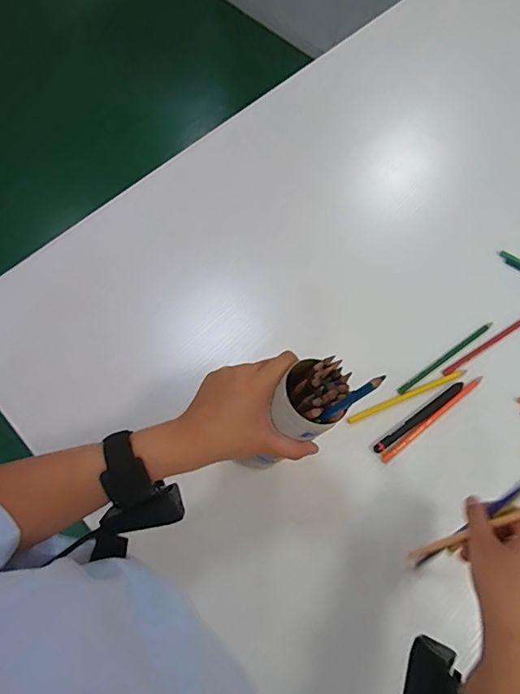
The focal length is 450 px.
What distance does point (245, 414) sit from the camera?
1.305ft

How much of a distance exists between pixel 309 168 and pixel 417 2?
16.32 inches

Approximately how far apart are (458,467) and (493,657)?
0.749ft

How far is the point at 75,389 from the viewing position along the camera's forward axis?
69.1 cm

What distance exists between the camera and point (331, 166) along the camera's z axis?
0.749 metres

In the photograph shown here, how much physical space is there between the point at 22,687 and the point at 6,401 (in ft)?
1.655

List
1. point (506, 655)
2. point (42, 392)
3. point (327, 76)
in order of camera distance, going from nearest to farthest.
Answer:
point (506, 655) < point (42, 392) < point (327, 76)

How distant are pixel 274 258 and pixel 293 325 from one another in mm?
116

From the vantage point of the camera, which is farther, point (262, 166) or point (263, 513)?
point (262, 166)

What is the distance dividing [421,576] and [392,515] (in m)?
0.065

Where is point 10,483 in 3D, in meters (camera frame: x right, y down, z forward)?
(-0.197, 0.108, 0.357)

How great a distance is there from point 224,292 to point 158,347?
140 millimetres

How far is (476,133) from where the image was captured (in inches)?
30.08

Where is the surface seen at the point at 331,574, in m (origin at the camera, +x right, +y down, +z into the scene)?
(0.077, 0.245, 0.489)

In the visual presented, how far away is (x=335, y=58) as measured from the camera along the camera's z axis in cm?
77.3

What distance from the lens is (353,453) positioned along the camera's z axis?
0.529 metres

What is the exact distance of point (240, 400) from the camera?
15.71 inches

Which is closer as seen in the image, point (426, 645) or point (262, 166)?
point (426, 645)

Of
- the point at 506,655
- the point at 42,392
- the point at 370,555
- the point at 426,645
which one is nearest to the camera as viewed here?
the point at 506,655

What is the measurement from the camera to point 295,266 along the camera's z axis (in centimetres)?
74.9

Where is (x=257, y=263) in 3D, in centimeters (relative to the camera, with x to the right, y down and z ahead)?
(-0.3, -13.7, 74.9)

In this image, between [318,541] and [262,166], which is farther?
[262,166]

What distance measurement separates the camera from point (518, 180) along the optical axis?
2.359 feet
